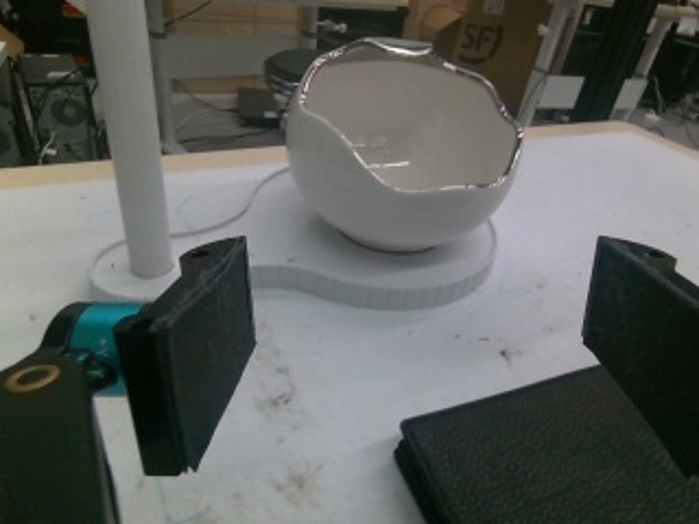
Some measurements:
The range from the camera to point <405, 413> is 208 mm.
Of point <446, 169> and point <315, 319>, the more distant from the viewpoint is point <446, 169>.
In camera coordinates, point <510, 311> has a depth of 275 mm.
The depth of point <306, 38> is 1857 mm.
Seen from the camera, point <420, 496> lies at a depth of 174 mm.
The distance from point <306, 38> to point <510, 311> is 1840 mm.
The depth of point <459, 51> is 2416 mm.
